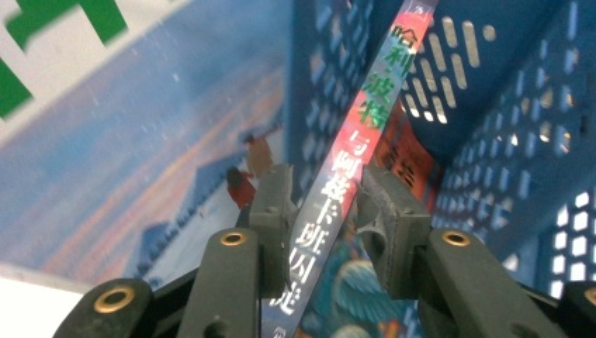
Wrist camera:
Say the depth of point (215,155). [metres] 0.16 metres.
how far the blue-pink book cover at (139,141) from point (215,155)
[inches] 2 inches.
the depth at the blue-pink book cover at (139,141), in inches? 5 inches.
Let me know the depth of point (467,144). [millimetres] 212 millimetres.
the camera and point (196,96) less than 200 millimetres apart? Yes.
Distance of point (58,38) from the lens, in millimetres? 84 millimetres.
